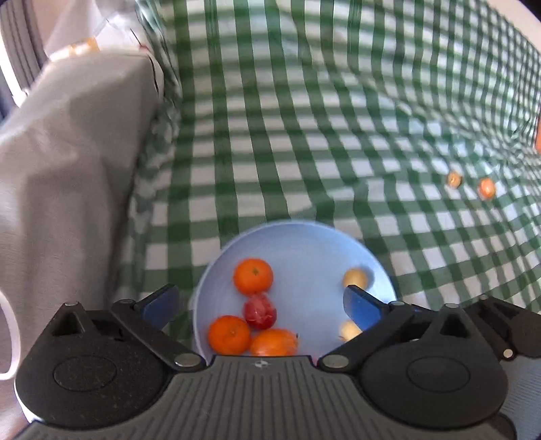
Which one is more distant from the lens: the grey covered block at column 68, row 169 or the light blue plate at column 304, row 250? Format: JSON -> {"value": "light blue plate"}
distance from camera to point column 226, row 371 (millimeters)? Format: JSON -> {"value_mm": 56}
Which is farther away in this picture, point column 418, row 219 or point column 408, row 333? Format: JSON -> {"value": "point column 418, row 219"}
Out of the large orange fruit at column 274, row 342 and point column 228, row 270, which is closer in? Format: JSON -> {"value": "large orange fruit at column 274, row 342"}
